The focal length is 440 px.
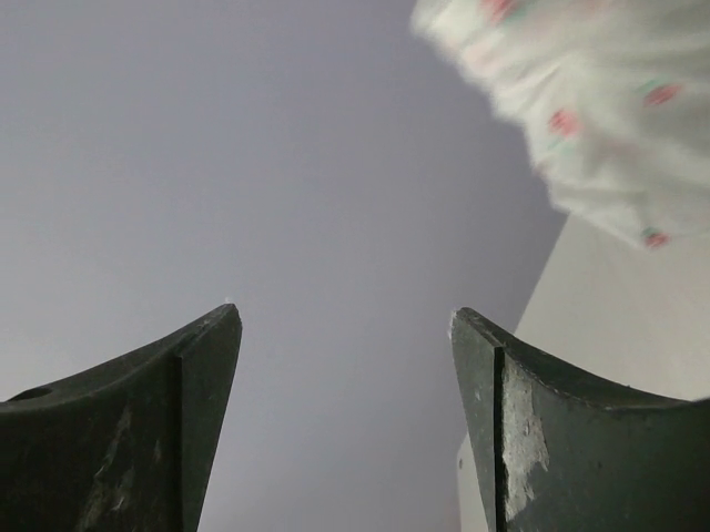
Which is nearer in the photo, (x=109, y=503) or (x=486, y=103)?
(x=109, y=503)

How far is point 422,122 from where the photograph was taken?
1.450 ft

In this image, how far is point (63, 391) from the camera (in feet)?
0.24

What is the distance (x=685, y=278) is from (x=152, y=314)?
53.4 centimetres

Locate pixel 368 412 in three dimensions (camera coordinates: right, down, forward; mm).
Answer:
(8, 212, 616)

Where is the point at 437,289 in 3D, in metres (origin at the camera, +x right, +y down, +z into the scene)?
(0.089, 0.032, 0.523)

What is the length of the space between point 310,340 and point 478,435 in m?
0.47

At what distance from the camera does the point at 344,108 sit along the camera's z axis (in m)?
0.44

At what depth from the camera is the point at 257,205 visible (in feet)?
1.60

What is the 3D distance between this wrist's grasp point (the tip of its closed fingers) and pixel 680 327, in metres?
0.15

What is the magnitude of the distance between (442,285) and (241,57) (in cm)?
32.6

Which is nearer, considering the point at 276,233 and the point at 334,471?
the point at 276,233

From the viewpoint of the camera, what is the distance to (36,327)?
1.829 ft

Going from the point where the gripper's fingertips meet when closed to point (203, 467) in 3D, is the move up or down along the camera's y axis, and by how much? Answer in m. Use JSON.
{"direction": "down", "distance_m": 0.036}

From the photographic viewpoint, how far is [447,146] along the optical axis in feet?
1.48

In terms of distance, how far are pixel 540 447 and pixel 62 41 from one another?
0.53 m

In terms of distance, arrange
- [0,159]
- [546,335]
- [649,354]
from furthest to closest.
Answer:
1. [0,159]
2. [546,335]
3. [649,354]

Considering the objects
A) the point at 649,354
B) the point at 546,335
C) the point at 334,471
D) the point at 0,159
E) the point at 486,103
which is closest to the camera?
the point at 649,354

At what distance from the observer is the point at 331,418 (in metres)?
0.63

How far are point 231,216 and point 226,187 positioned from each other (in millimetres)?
33

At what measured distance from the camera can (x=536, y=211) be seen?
47.2 centimetres

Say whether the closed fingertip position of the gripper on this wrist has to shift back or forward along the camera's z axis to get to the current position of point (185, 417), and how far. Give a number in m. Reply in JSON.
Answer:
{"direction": "back", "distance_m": 0.051}

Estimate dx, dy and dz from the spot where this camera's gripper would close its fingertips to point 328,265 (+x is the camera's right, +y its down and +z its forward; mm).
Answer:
(-38, -14, 372)

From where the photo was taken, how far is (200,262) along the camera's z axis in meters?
0.51

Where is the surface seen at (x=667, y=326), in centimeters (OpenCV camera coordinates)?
(13.8, 2.9, 19.6)

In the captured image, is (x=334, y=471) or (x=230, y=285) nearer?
(x=230, y=285)

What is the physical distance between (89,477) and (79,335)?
59.7 centimetres
